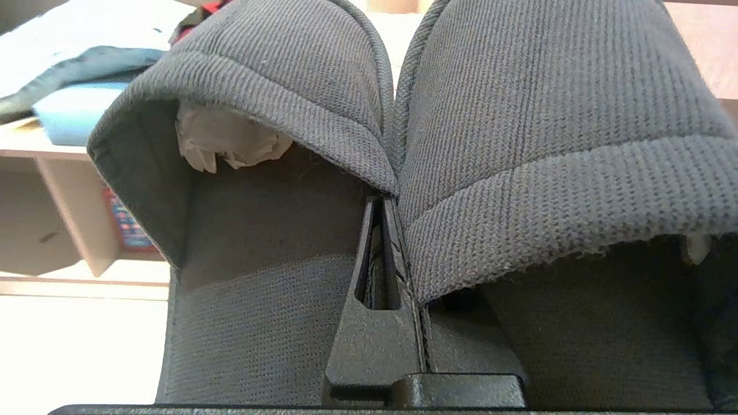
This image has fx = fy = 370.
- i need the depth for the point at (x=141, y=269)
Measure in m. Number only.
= 0.959
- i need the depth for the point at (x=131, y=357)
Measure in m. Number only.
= 0.845
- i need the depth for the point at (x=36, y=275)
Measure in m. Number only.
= 0.935
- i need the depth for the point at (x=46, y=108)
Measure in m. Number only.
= 0.716
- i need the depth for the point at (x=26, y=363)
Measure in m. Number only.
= 0.823
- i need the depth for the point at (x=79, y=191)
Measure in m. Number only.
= 0.836
